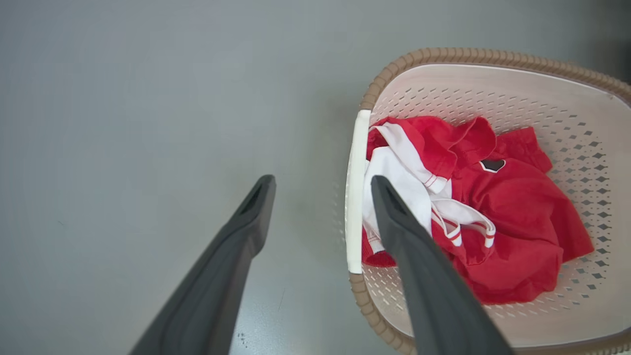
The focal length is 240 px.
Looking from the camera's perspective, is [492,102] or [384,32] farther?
[384,32]

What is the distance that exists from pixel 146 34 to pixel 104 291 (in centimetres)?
33.3

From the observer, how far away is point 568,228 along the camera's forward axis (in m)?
0.248

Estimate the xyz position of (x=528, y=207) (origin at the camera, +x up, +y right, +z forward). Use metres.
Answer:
(-0.043, 0.243, 0.262)

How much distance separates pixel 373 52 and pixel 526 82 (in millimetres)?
181

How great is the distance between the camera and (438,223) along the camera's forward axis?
0.800 feet

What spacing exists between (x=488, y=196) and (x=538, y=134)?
9.9 centimetres

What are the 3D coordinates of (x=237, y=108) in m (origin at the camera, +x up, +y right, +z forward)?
(0.078, -0.098, 0.311)

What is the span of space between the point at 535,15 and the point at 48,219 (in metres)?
0.748

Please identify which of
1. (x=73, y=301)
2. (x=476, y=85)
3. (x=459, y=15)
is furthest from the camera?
(x=459, y=15)

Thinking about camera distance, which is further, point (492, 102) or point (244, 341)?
point (244, 341)

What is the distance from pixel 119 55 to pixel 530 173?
536 mm

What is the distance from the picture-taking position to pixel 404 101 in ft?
0.803

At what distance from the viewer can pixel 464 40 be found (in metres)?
0.339

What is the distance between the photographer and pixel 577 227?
0.242m

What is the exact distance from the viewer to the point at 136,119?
0.300 meters

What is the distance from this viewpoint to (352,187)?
0.162 m

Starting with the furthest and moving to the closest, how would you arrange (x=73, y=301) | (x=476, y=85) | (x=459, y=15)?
(x=459, y=15) → (x=73, y=301) → (x=476, y=85)

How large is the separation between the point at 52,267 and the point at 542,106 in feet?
1.983

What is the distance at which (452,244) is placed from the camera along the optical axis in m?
0.233

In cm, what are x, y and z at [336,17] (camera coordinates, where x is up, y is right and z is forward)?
(20.9, 3.2, 32.7)

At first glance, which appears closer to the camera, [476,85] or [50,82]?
[476,85]

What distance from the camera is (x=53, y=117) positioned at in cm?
29.2
